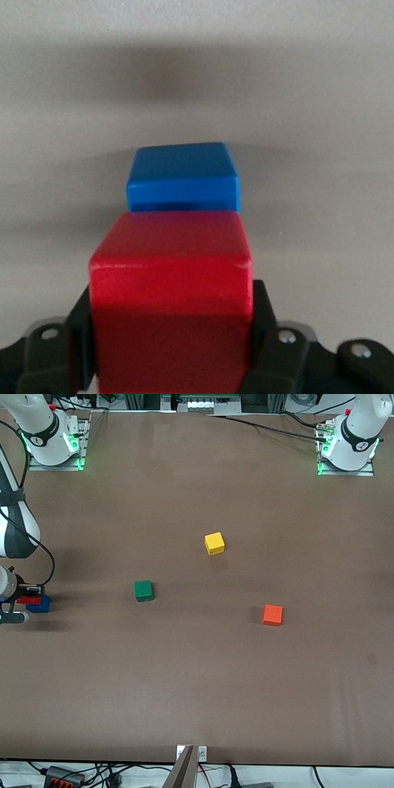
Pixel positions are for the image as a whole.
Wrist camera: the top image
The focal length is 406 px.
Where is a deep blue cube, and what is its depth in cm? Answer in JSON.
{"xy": [182, 178], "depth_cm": 17.9}
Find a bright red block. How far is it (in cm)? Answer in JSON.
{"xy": [172, 302], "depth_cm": 12.1}
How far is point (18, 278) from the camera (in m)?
0.238
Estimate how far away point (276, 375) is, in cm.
9.3
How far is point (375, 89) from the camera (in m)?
0.219
